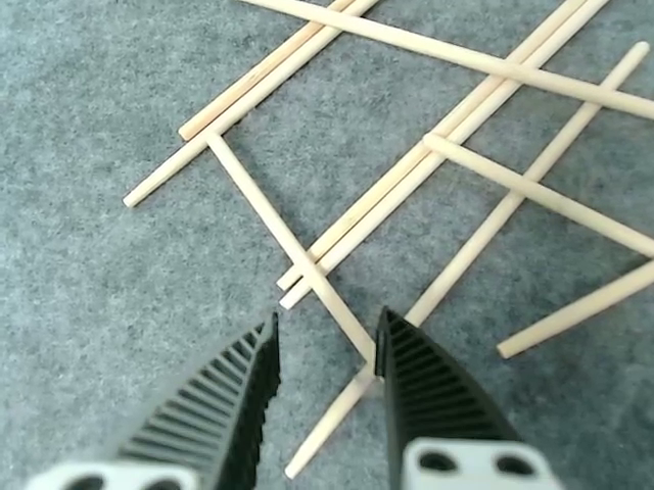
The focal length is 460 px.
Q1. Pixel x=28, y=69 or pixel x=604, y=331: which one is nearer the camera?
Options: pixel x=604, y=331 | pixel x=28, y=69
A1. pixel x=604, y=331

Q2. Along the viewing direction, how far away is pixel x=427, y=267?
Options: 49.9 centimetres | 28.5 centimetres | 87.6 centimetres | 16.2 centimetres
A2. 16.2 centimetres

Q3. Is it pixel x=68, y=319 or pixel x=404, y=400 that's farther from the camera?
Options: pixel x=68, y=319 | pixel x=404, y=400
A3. pixel x=68, y=319

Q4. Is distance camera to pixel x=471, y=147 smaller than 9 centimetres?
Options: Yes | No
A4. No

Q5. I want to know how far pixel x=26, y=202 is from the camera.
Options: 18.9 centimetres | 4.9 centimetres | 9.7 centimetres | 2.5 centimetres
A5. 18.9 centimetres

